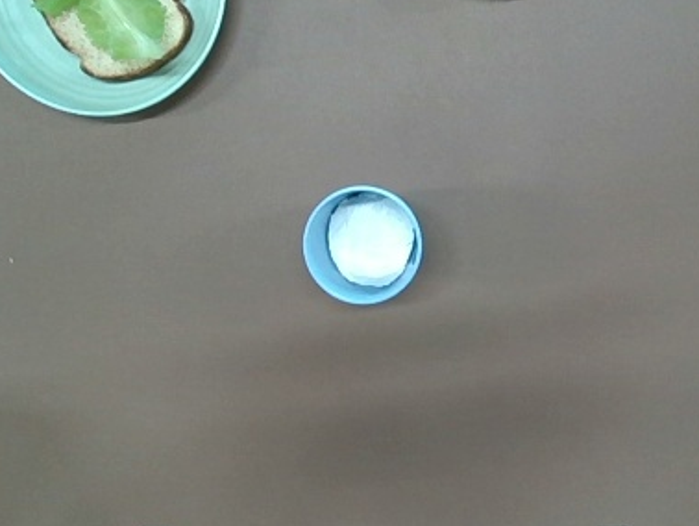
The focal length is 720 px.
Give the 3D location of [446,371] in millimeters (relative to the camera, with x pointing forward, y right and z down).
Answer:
(586, 81, 89)

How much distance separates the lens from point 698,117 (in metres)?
0.532

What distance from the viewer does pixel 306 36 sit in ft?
1.840

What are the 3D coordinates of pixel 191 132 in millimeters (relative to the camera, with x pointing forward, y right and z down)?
(583, -122, -102)

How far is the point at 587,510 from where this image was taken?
0.589 meters

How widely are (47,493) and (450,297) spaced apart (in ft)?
1.267

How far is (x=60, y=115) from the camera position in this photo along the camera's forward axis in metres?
0.593

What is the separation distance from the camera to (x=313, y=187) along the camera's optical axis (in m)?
0.578

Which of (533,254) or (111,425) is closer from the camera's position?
(533,254)

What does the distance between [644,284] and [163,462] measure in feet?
1.406

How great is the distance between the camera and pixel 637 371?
0.567 m

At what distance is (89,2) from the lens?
0.543 meters

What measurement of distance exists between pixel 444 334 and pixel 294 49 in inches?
9.98

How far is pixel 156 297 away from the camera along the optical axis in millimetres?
606

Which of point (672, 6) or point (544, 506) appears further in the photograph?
point (544, 506)

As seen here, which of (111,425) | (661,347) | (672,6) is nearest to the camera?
(672,6)

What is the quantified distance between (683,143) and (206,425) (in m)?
0.452

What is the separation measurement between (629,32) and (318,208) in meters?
0.273

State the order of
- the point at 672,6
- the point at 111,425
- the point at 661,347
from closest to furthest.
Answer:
the point at 672,6
the point at 661,347
the point at 111,425

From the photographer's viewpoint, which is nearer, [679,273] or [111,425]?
[679,273]

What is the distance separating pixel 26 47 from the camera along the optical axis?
57.6 cm

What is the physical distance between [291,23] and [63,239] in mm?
253

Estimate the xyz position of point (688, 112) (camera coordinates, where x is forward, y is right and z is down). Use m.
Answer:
(0.533, 0.264, -0.118)
